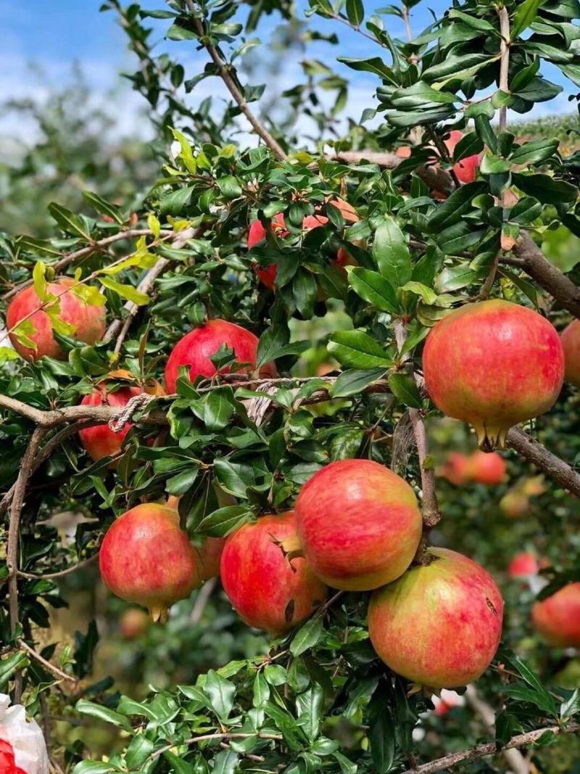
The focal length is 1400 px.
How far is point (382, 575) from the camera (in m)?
0.905
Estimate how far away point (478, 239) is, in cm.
94.5
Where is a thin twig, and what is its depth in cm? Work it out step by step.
Location: (420, 447)
Opposite edges: (399, 319), (433, 527)
Span in pixels = sqrt((433 - 399)**2 + (527 - 319)**2) = 211 px
Actual span ~ 13.9 cm
Depth = focal length * actual span / span in pixels = 1400 * 13.9 / 211 = 92.2 cm
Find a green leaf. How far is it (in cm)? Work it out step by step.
Location: (392, 253)
Opposite edges: (385, 216), (399, 287)
Span in pixels = sqrt((399 - 385)**2 + (287 - 216)**2) = 72 px
Actual span ~ 4.8 cm
Depth = focal length * actual span / span in pixels = 1400 * 4.8 / 72 = 93.3 cm
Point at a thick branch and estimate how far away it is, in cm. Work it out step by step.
Location: (394, 161)
Opposite edges: (328, 157), (454, 184)
Span in pixels = sqrt((454 - 328)**2 + (184 - 157)**2) = 129 px
Actual span ~ 11.6 cm
Depth = focal length * actual span / span in pixels = 1400 * 11.6 / 129 = 125.9 cm
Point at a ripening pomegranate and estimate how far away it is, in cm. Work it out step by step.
Location: (493, 367)
Opposite edges: (423, 367), (562, 367)
Span in pixels = 562 - 423 = 139 px
Actual span ~ 8.7 cm
Depth = focal length * actual span / span in pixels = 1400 * 8.7 / 139 = 87.6 cm
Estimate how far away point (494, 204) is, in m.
0.943
